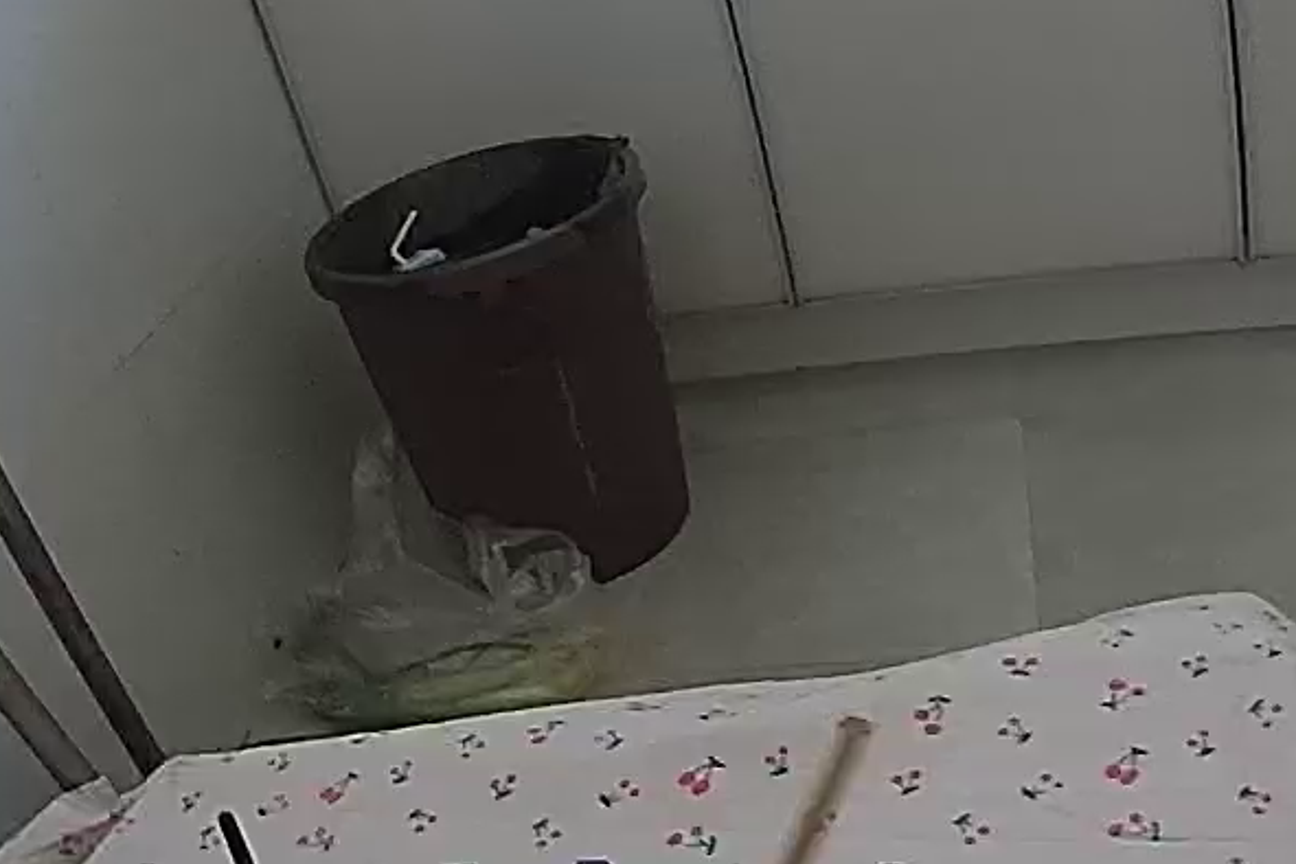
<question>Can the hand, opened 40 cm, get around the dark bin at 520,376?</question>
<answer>yes</answer>
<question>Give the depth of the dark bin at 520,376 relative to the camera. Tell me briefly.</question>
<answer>The depth of the dark bin at 520,376 is 37.0 in.</answer>
